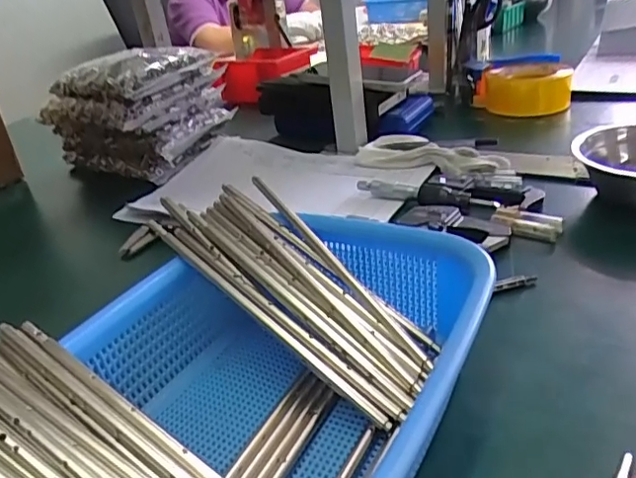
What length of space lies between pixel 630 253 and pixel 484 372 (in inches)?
7.85

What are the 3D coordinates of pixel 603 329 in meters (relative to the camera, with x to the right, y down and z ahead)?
(0.191, 0.060, 0.373)

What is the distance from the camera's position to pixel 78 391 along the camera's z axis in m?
0.280

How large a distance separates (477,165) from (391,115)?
0.156m

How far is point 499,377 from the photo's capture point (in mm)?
345

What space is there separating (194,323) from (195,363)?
2.8 centimetres

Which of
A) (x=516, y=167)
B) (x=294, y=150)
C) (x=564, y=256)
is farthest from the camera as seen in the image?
(x=294, y=150)

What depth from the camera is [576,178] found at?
0.555 meters

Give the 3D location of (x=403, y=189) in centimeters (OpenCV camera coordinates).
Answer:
(8.4, -4.9, 54.8)

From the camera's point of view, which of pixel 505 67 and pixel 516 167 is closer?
pixel 516 167

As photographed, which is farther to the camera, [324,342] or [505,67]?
[505,67]

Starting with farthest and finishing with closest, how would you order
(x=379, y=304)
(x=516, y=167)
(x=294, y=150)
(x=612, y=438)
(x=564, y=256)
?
(x=294, y=150) → (x=516, y=167) → (x=564, y=256) → (x=379, y=304) → (x=612, y=438)

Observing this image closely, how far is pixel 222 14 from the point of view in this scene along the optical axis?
1241 mm

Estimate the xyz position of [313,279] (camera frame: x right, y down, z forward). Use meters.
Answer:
(-0.003, 0.027, 0.370)

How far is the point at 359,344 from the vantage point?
33.6 centimetres

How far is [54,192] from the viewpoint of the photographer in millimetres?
778

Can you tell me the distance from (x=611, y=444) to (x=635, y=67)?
0.724m

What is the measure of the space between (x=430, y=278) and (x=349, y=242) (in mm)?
62

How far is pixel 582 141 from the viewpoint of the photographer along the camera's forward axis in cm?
52.3

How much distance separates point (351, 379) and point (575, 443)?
126mm

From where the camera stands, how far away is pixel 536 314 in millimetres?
398

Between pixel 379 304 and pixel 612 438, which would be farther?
pixel 379 304

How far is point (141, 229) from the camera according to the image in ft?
1.886
